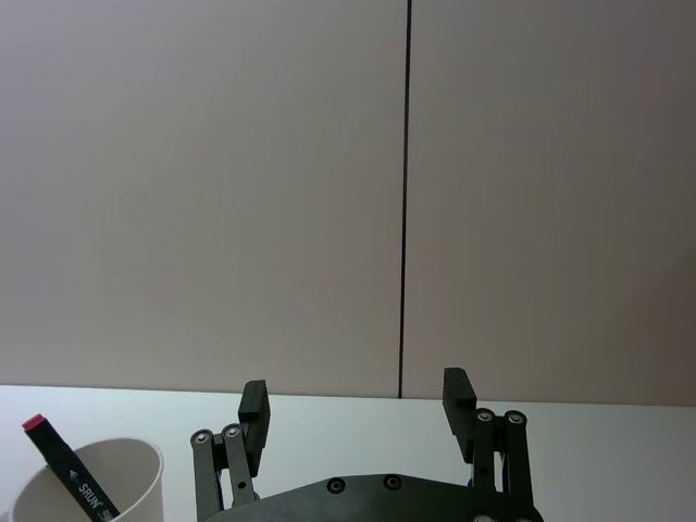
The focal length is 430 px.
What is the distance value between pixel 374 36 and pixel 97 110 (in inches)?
12.43

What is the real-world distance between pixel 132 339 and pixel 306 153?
339 mm

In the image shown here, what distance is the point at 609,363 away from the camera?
1.676 ft

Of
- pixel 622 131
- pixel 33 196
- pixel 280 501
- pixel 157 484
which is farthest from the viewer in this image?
pixel 33 196

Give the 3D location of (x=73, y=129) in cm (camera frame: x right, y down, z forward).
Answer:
(-31.1, -15.0, 48.4)

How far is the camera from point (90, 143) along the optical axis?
487mm

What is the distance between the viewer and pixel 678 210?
44.9 cm

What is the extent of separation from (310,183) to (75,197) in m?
0.286

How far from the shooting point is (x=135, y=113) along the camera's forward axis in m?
0.472

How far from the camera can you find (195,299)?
0.536 meters

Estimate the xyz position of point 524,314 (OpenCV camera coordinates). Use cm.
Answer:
(21.0, 6.3, 50.2)

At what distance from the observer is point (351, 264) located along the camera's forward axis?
1.649 ft

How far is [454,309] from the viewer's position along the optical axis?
0.508 metres

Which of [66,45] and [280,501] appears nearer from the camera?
[280,501]

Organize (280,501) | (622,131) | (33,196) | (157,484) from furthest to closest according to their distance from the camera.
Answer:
1. (33,196)
2. (622,131)
3. (157,484)
4. (280,501)

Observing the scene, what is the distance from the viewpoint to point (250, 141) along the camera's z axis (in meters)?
0.470

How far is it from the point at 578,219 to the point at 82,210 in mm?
573

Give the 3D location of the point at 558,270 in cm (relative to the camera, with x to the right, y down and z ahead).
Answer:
(24.0, 1.0, 48.2)

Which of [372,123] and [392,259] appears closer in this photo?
[372,123]

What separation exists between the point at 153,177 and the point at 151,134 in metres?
0.049

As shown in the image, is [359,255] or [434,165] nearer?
[434,165]

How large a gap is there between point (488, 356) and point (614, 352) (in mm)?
147

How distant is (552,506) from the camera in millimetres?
397
